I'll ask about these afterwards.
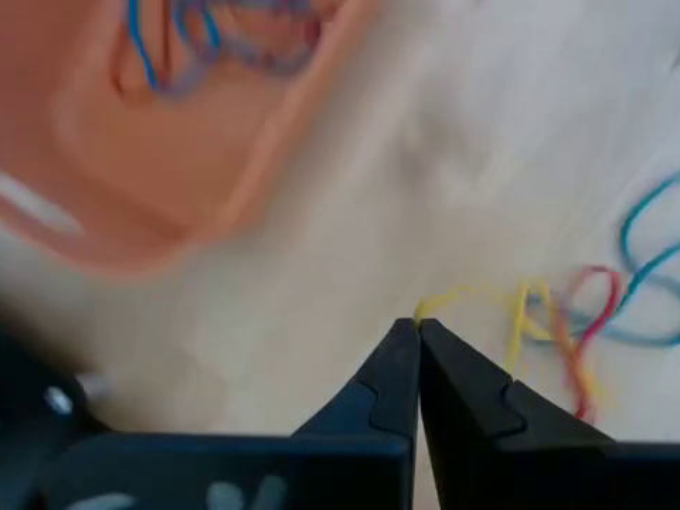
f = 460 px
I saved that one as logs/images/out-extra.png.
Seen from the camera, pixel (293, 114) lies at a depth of 22.3 cm.
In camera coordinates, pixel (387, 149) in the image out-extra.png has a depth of 21.8 cm.
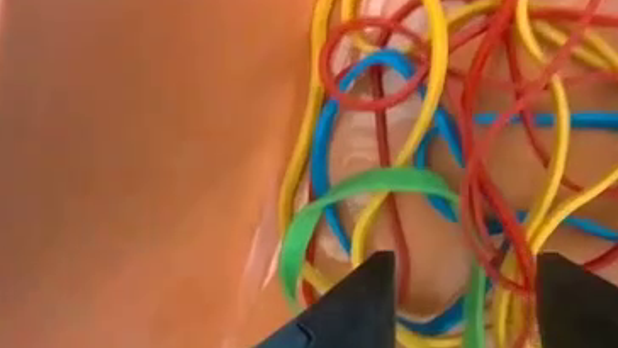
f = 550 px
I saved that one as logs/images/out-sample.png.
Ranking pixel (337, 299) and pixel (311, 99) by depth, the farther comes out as pixel (311, 99).
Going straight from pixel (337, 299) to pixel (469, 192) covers 5.1 cm.
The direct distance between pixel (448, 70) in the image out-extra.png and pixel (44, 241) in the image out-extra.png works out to 18.1 cm.
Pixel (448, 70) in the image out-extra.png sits 21.3 cm from the camera.
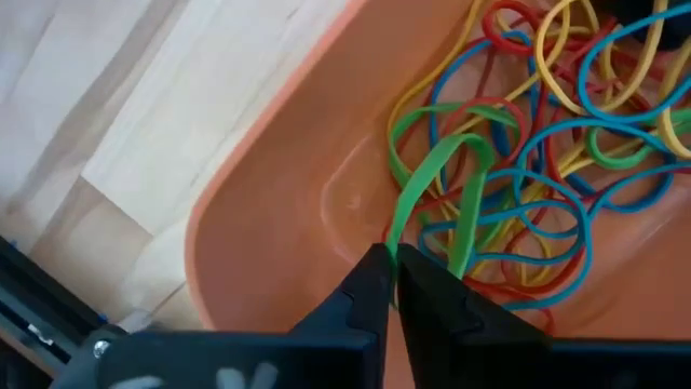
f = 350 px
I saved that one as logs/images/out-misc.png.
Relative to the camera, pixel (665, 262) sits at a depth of 13.1 cm.
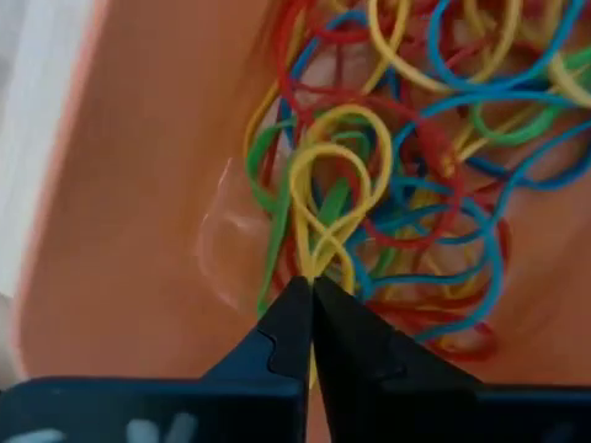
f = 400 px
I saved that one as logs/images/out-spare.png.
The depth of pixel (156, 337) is 12.2 cm.
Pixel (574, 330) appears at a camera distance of 12.7 cm.
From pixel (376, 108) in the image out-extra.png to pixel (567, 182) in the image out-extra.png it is 9.5 cm.
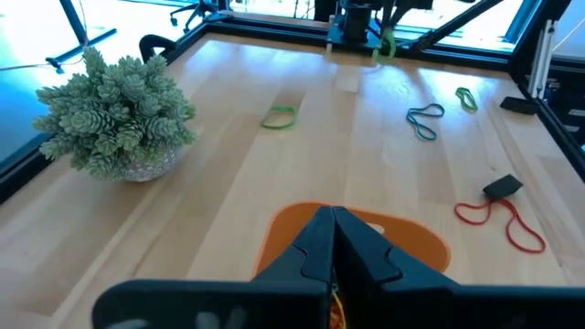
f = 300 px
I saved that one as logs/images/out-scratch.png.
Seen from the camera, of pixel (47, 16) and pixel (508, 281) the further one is pixel (47, 16).
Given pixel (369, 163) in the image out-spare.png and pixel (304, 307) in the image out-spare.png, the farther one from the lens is pixel (369, 163) in the image out-spare.png.
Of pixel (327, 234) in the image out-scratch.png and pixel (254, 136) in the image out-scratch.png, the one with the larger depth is pixel (254, 136) in the image out-scratch.png.
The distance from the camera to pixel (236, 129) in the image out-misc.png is 15.4 cm.
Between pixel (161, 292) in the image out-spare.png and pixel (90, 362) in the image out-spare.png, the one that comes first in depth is pixel (90, 362) in the image out-spare.png.
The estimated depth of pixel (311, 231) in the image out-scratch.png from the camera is 8.2 cm.
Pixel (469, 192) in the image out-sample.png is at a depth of 12.0 cm.
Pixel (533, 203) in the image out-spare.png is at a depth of 13.5 cm.
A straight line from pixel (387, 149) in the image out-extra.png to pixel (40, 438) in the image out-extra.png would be 21.4 cm long.
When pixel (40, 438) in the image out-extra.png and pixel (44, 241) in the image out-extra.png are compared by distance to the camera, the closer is pixel (44, 241) in the image out-extra.png.
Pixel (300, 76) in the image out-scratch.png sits 58.8 cm from the camera.
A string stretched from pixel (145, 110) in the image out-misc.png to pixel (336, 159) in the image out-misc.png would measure 9.1 cm.
